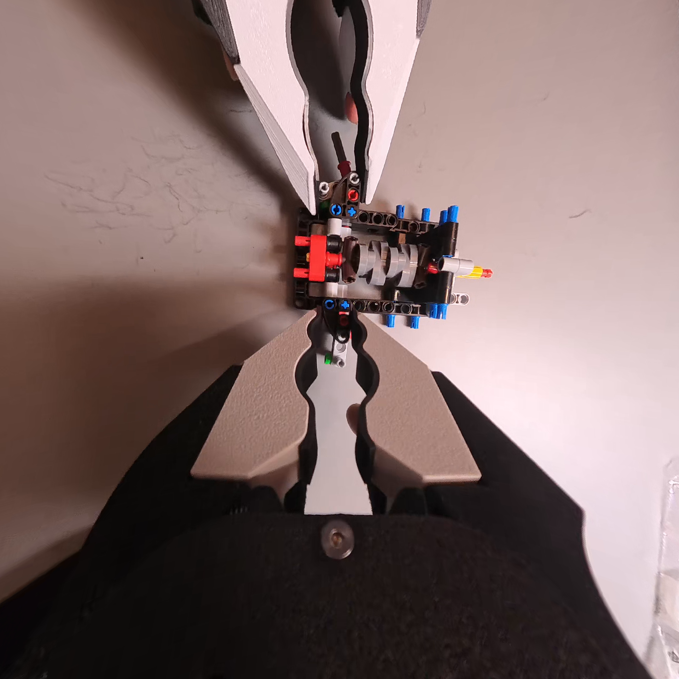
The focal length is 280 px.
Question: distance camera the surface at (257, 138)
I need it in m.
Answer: Approximately 0.162 meters

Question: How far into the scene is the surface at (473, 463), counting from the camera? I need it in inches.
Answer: Approximately 2.6 inches

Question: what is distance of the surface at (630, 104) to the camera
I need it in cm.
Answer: Approximately 18.9 centimeters

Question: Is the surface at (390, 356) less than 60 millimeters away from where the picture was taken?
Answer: No

